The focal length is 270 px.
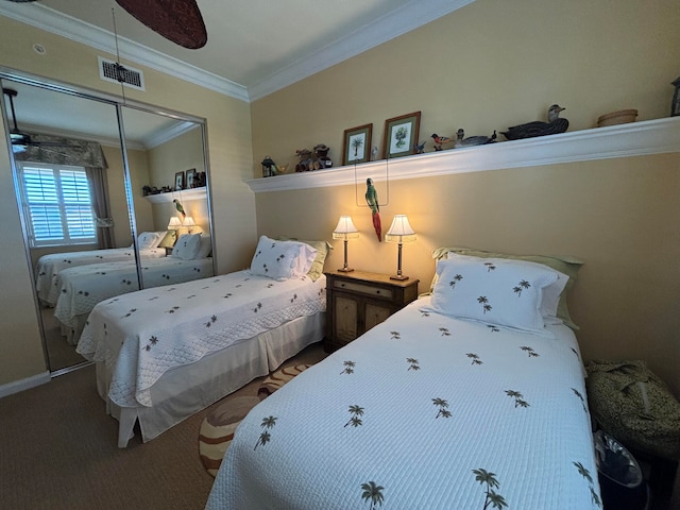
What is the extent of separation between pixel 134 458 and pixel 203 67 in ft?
10.9

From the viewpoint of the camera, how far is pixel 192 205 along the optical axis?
3.00m

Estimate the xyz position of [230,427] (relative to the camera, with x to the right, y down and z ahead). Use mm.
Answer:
(-676, 1061, 1667)

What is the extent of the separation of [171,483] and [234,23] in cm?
306

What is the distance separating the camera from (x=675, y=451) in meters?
1.12

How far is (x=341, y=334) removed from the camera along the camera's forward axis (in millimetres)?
2396

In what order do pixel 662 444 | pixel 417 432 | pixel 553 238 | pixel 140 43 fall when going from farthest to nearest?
pixel 140 43, pixel 553 238, pixel 662 444, pixel 417 432

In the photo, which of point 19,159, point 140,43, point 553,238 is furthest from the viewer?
point 140,43

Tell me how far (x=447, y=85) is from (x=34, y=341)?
3684 millimetres

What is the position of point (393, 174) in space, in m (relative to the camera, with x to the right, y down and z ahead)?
(0.45, -0.67, 2.26)

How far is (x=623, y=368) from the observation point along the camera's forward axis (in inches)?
56.0

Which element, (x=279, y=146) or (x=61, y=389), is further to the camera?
(x=279, y=146)

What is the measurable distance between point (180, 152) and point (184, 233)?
0.86m

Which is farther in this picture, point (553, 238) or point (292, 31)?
point (292, 31)

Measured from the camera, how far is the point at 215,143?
3.07 m

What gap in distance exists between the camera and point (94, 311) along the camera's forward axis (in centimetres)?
183

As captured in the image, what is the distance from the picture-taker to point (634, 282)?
1.50m

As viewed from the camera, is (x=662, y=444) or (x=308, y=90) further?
(x=308, y=90)

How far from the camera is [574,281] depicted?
5.34ft

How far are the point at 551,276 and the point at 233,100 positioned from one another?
3.55m

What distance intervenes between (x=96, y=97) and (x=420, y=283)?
10.3 feet

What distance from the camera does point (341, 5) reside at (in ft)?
6.49

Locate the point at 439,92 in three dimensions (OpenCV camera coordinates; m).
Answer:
(0.74, -1.20, 2.02)
